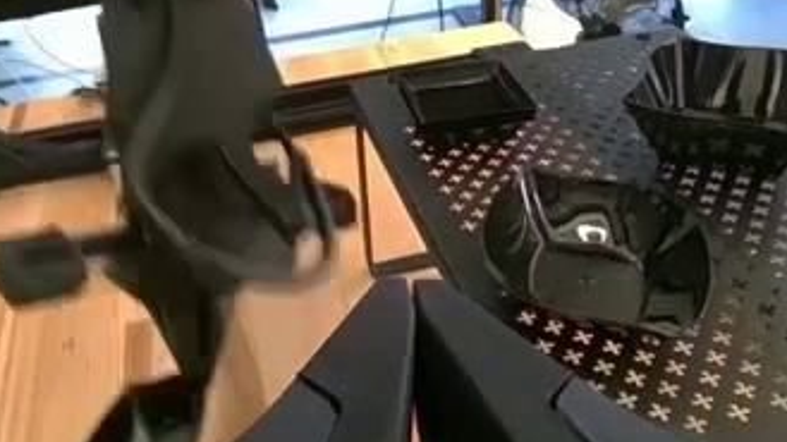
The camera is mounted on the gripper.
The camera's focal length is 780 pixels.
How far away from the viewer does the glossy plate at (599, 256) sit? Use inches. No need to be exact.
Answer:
approximately 12 in
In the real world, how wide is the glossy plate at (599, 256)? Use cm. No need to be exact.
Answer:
approximately 9 cm
